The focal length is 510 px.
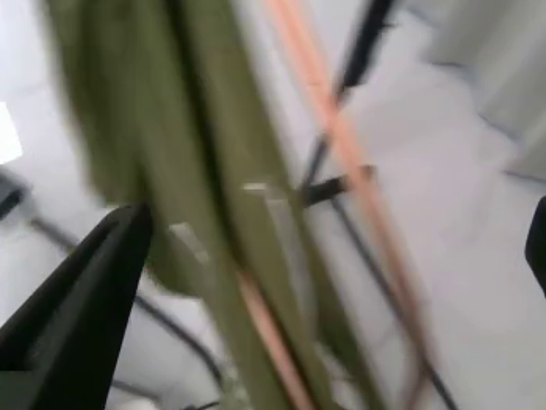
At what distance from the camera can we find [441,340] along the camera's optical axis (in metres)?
1.130

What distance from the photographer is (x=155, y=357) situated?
1.059m

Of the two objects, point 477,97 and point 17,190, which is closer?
point 17,190

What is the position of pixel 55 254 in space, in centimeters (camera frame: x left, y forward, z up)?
(46.4, 110.6, -10.6)

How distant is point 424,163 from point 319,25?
0.512 m

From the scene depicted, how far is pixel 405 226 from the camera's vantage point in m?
1.246

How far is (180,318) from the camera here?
1100 millimetres

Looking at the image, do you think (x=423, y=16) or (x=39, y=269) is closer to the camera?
(x=39, y=269)

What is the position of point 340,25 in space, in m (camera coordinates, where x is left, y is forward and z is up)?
(-0.199, 1.492, 0.524)

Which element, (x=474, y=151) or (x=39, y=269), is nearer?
(x=39, y=269)

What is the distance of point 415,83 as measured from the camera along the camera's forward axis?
1.433m

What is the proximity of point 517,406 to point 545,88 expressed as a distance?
75.9 cm

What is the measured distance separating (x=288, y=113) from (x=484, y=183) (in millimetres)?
553

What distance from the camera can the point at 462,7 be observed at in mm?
1292

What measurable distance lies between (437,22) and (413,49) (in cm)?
11.5

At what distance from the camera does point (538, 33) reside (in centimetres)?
115.1

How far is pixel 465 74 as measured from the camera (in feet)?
4.774

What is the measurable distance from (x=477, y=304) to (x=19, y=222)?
1.059m

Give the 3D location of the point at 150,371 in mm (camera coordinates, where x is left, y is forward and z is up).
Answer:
(251, 1047, -344)

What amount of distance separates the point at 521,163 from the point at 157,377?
3.380 ft

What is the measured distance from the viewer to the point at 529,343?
1.145 m
